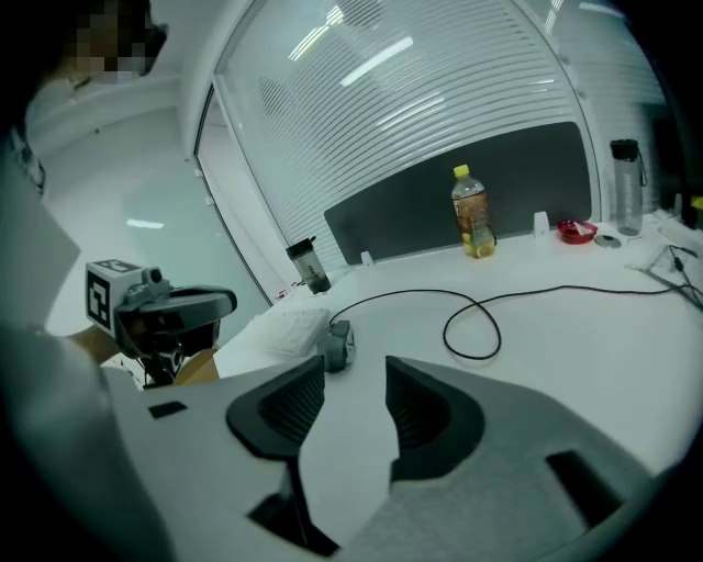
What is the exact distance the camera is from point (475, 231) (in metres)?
0.31

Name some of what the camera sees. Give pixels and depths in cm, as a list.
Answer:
- mouse [335,346]: 24.2 cm

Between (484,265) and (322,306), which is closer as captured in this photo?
(484,265)

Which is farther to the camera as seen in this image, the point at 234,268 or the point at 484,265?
the point at 234,268

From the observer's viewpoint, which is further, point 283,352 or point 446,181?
point 446,181

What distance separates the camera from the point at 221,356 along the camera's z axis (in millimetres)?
472

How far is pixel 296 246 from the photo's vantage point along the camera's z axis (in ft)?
1.73

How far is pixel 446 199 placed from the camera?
377mm

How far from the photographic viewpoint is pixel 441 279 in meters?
0.34

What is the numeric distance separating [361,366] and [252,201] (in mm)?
1966

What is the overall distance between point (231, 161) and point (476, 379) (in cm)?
226.4

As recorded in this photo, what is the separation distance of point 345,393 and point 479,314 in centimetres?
22.7

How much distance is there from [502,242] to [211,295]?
0.58 m

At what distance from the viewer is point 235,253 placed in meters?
1.44

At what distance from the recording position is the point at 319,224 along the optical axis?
0.70m

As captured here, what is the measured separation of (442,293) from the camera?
0.978ft

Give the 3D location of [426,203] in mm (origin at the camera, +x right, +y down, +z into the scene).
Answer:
(201, -202, 410)

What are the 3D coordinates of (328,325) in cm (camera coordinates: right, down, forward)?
(-5.6, 11.1, 37.2)
